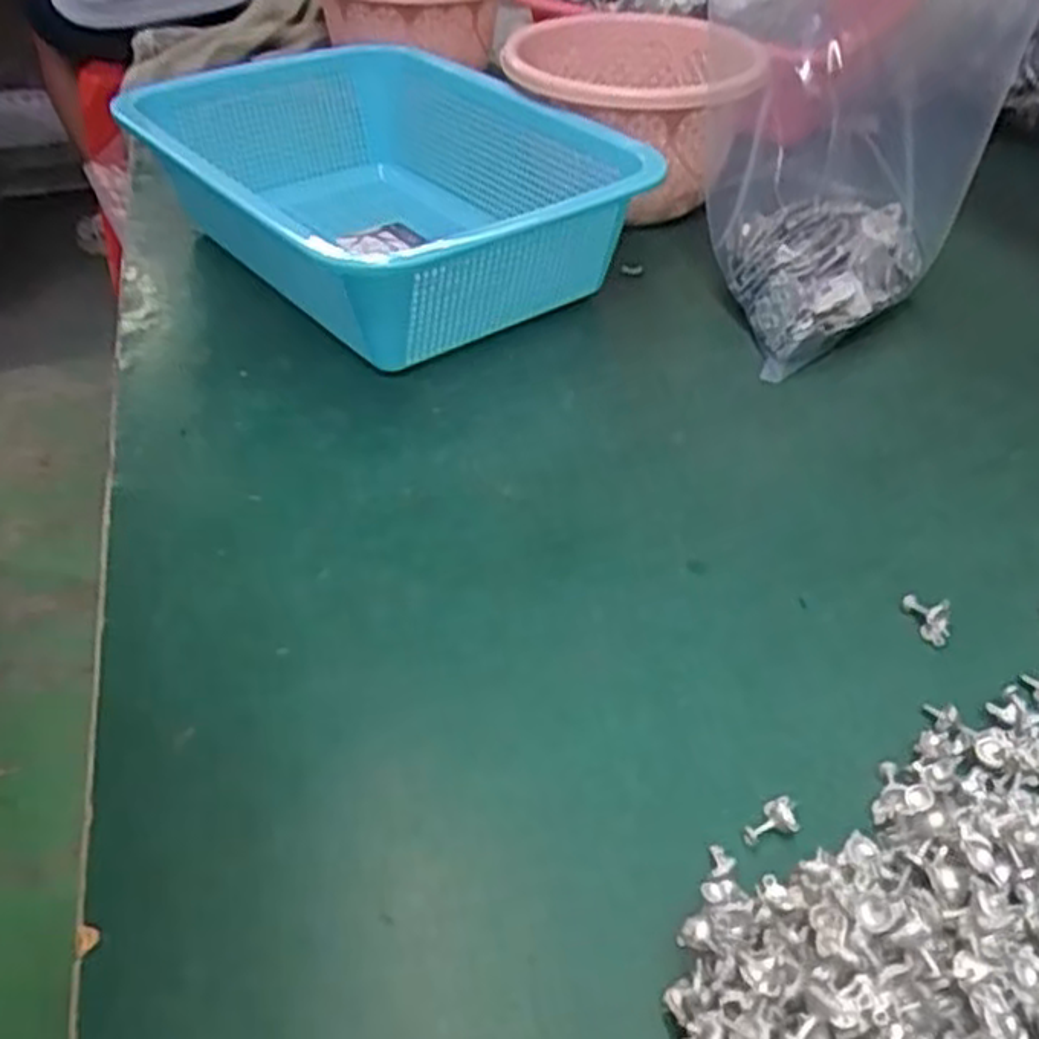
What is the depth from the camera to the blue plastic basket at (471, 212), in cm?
51.6
